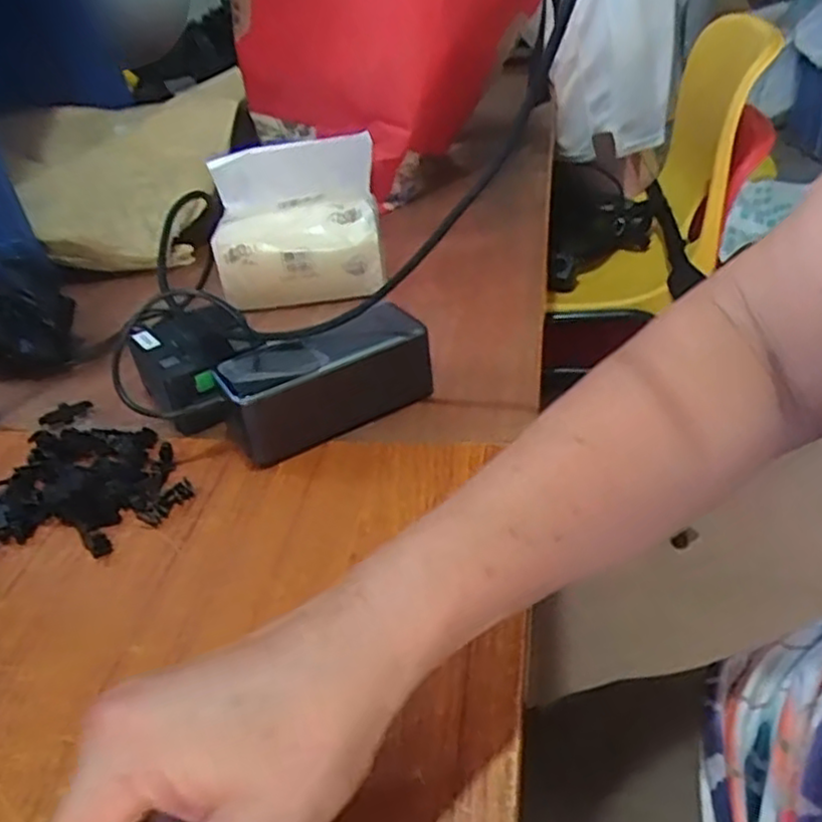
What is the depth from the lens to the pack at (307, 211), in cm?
59.0
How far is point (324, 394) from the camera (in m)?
0.428
